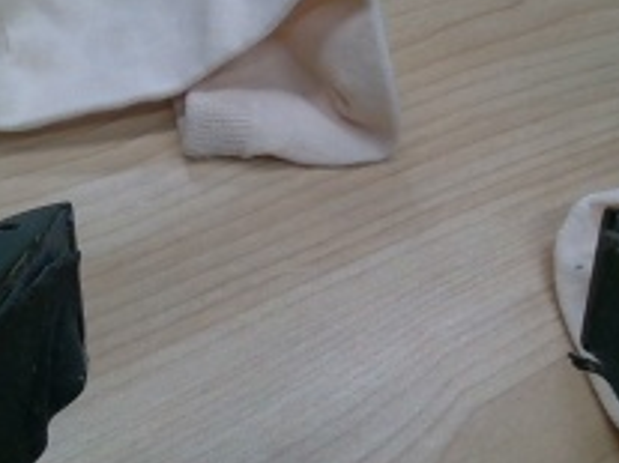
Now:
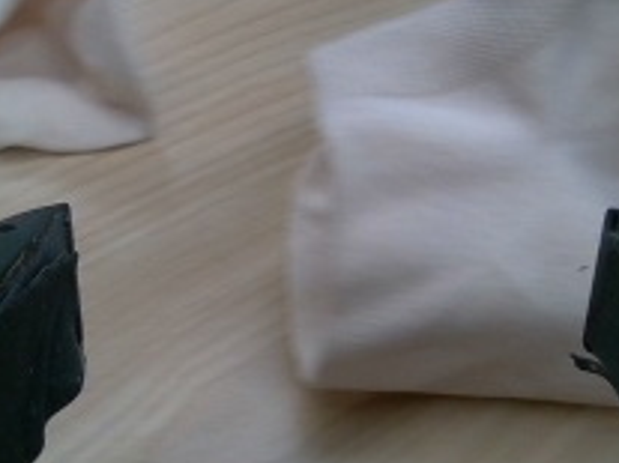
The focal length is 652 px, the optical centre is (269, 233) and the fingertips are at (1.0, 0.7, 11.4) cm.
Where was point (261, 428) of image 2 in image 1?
[545, 450]
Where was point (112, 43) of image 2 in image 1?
[369, 65]
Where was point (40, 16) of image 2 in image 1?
[287, 32]
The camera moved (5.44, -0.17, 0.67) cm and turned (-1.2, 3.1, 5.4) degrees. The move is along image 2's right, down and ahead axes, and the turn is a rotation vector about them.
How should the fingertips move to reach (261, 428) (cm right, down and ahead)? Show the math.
Match in image 1: (545, 450)
Lens distortion: small
Corrected for the turn = (545, 450) rotated by (1.2, -3.1, -5.4) degrees = (521, 406)
Parallax in x = 521 − 261 = 260 px
Pixels from centre = 521 − 269 = 252 px
Depth = (focal length × move right − pixels from centre × move ahead) ÷ parallax = (652 × 5.44 − 252 × 0.67) ÷ 260 = (3546.88 − 168.84) ÷ 260 = 3378.04 ÷ 260 = 13.0 cm
Right of the camera = (x − centre x) × depth ÷ focal length = (261 − 269) × 13.0 ÷ 652 = -0.2 cm
Down from the camera = (y − centre y) × depth ÷ focal length = (428 − 233) × 13.0 ÷ 652 = 3.9 cm
From the fingertips = (right, down, depth) − fingertips = (-0.2, 3.9, 13.0) − (1.0, 0.7, 11.4) = (-1.2, 3.2, 1.6) cm
Would the fingertips close on that exact spot? no
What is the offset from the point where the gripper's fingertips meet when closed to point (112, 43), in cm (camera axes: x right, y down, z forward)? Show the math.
Match in image 1: (369, 65)
Lens distortion: small
Corrected for the turn = (369, 65) rotated by (1.2, -3.1, -5.4) degrees = (317, 44)
Parallax in x = 317 − 112 = 205 px
Pixels from centre = 317 − 269 = 48 px
Depth = (focal length × move right − pixels from centre × move ahead) ÷ parallax = (652 × 5.44 − 48 × 0.67) ÷ 205 = (3546.88 − 32.16) ÷ 205 = 3514.72 ÷ 205 = 17.1 cm
Right of the camera = (x − centre x) × depth ÷ focal length = (112 − 269) × 17.1 ÷ 652 = -4.1 cm
Down from the camera = (y − centre y) × depth ÷ focal length = (43 − 233) × 17.1 ÷ 652 = -5.0 cm
From the fingertips = (right, down, depth) − fingertips = (-4.1, -5.0, 17.1) − (1.0, 0.7, 11.4) = (-5.1, -5.7, 5.7) cm
Would the fingertips close on that exact spot? no
